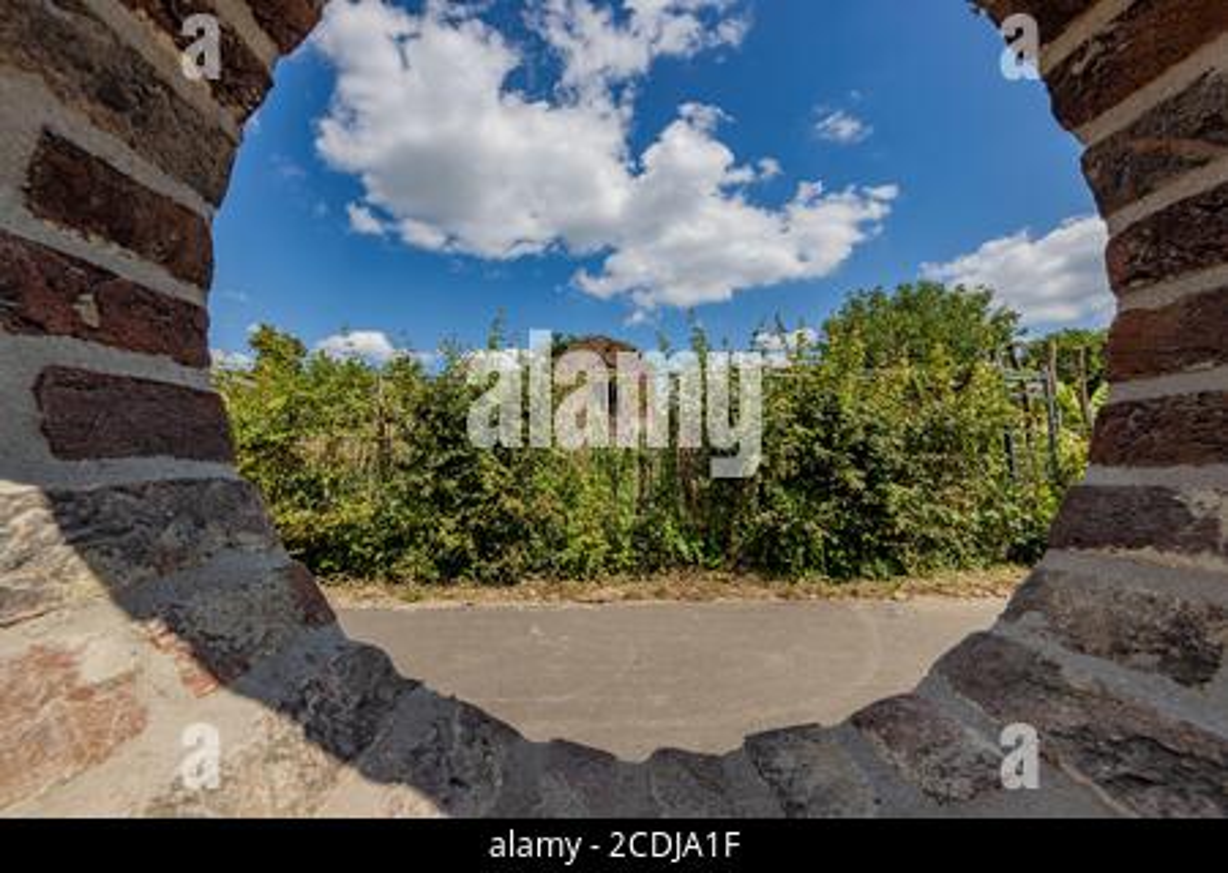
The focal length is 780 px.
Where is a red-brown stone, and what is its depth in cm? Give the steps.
Location: (129, 418)
Opposite edges: (39, 405), (227, 432)
Size in pixels = sqrt((227 - 39)**2 + (432 - 405)**2) = 190 px
Physical size ~ 11.0 cm
Depth = focal length * physical size / size in pixels = 780 * 11.0 / 190 = 45.2 cm
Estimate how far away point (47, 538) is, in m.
0.415
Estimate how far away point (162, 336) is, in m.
0.470
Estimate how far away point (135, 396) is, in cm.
45.5
